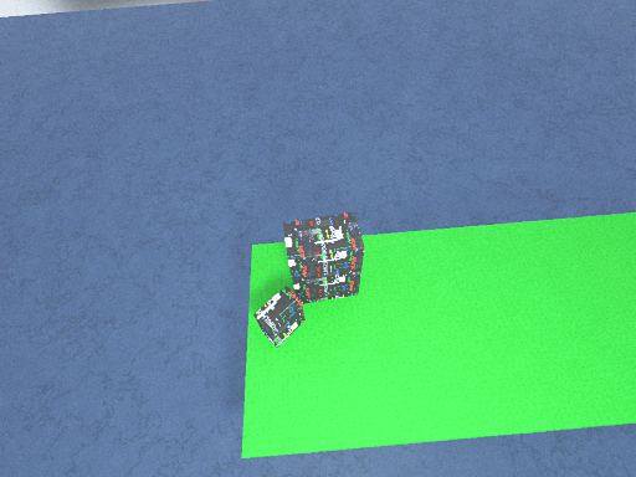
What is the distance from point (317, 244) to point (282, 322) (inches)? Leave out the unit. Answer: 8.0
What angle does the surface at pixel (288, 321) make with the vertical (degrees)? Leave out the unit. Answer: 1
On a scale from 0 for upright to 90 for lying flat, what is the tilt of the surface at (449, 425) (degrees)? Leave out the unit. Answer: 90
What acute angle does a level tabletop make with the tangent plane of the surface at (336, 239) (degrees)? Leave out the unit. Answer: 0
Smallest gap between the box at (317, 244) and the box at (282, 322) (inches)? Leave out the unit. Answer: 0.6
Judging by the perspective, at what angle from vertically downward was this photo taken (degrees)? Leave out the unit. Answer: 35
